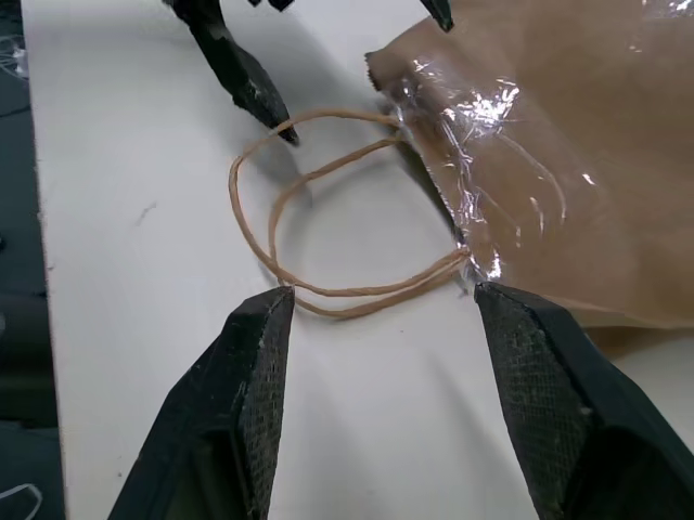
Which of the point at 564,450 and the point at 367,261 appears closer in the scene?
the point at 564,450

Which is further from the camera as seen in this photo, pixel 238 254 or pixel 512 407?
pixel 238 254

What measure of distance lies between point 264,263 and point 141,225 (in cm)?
6.2

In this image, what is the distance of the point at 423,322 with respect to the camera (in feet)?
0.557

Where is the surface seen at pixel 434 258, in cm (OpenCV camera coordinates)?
(4.0, -0.1, 18.9)

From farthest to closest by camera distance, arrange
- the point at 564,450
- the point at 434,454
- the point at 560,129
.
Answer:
the point at 560,129 → the point at 434,454 → the point at 564,450

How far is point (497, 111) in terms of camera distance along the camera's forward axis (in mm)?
199

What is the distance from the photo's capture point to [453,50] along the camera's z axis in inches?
8.48

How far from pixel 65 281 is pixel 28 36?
0.204 metres

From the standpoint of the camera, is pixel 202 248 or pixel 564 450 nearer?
pixel 564 450

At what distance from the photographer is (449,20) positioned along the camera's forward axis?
154mm

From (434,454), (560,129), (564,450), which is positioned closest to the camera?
(564,450)

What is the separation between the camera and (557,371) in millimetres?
65

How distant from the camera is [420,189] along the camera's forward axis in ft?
0.704

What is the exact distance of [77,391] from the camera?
6.13 inches

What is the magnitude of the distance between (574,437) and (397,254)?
0.131 m

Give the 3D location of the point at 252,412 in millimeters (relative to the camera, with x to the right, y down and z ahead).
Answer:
(-14, 23, 66)

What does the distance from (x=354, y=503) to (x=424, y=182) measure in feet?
0.483

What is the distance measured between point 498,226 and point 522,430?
0.113 m

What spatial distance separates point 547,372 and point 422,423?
0.288ft

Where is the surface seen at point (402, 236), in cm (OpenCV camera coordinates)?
(2.7, -1.1, 19.6)

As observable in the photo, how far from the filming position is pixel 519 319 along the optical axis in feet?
0.257

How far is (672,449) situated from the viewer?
5.6 cm
